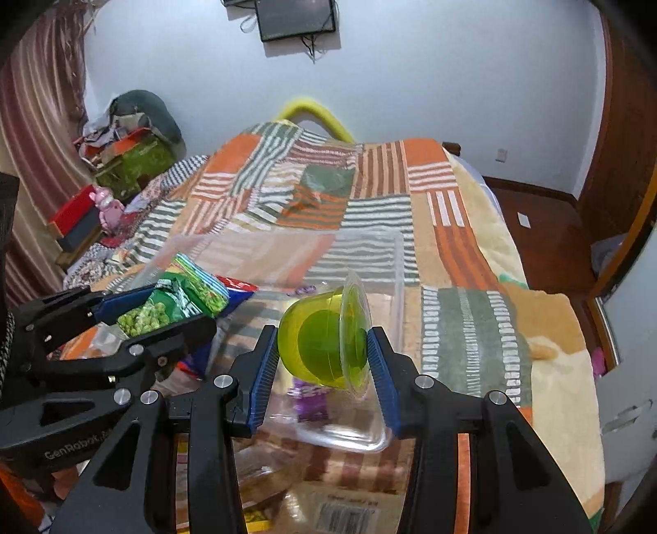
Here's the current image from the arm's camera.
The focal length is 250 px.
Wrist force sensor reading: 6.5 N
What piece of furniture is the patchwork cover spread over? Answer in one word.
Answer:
Bed
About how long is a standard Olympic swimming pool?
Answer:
50 metres
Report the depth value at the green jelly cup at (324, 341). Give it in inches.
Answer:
3.7
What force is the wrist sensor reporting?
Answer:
The wrist sensor reports a force of 6.5 N.
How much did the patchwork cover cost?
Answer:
Can't tell from the photo
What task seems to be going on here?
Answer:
Sorting snacks with a gripper
